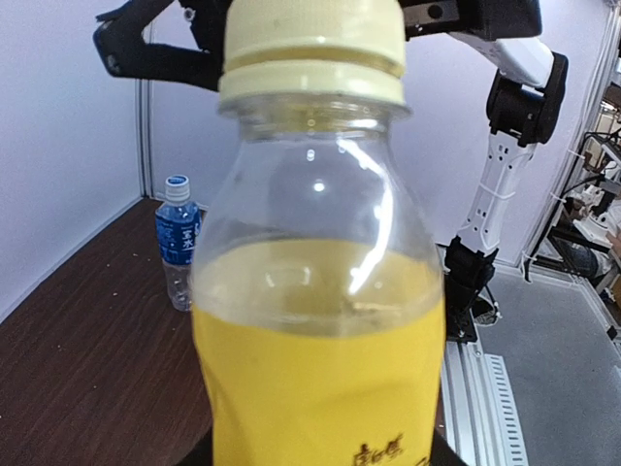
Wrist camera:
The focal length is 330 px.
* **farther-by point <441, 174> vs point <80, 121>:** 18.9 cm
* **farther-by point <425, 87> vs point <519, 355>:** 9.9 cm
* **farther-by point <534, 274> vs point <589, 155>:** 18.3 cm
* **measured distance point <534, 274> to point <519, 355>:** 34.1 cm
* **point <159, 98> z-depth:** 67.0 cm
